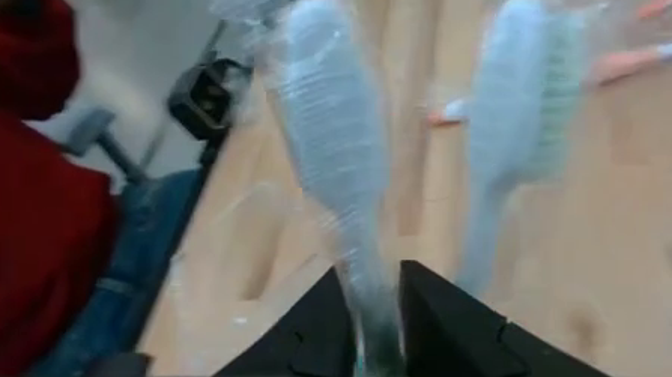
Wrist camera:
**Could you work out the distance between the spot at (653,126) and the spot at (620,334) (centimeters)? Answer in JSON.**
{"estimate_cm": 10.1}

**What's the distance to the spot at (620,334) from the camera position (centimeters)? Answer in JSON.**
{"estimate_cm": 17.9}

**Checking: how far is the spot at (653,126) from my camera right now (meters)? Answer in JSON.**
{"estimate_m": 0.223}

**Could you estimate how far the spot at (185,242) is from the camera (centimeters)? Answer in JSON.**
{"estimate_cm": 34.8}

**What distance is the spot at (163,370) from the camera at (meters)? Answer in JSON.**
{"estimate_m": 0.282}

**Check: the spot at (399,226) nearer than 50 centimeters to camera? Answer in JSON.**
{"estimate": true}

